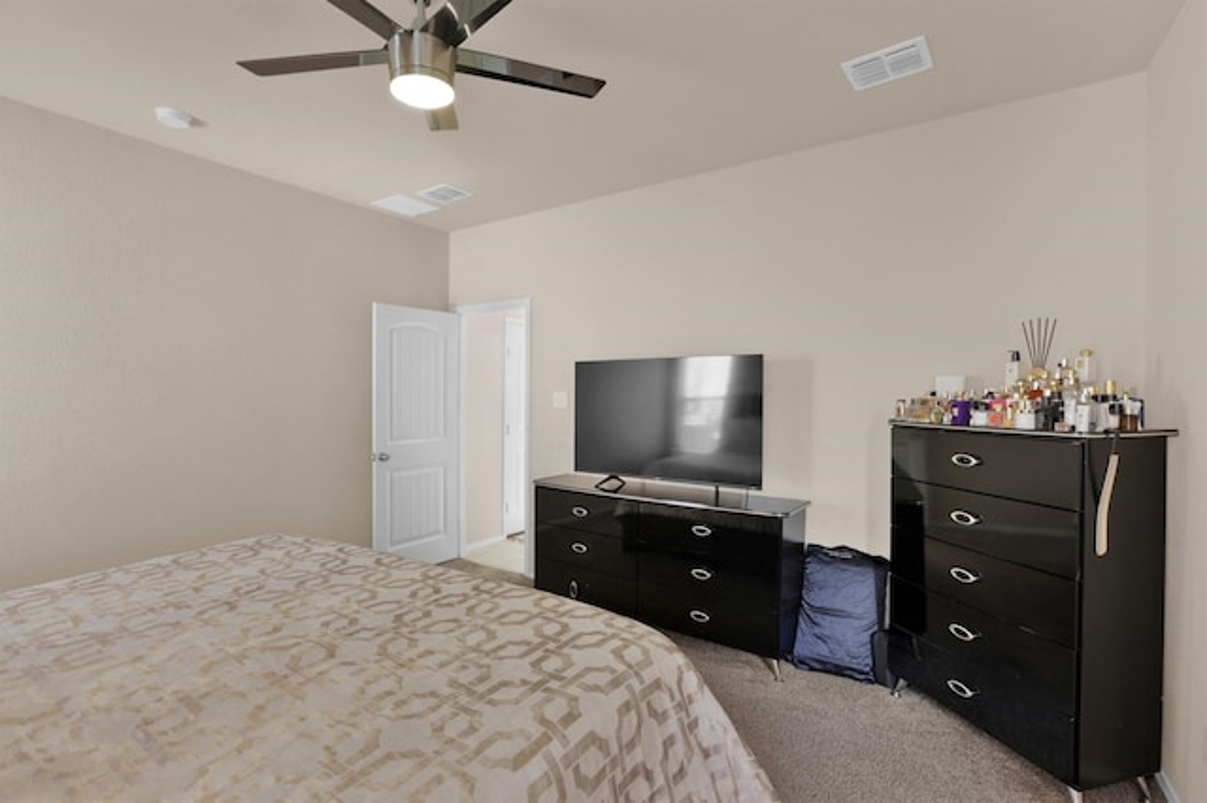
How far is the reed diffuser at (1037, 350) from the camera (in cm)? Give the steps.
Edges: (1050, 317), (1036, 374)
True span ≈ 26.2 cm
Span in pixels = √((1050 − 1036)² + (374 − 317)²) = 59 px
Focal length ≈ 570 px
Distance = focal length × true span / span in pixels = 570 × 26.2 / 59 = 253.1 cm
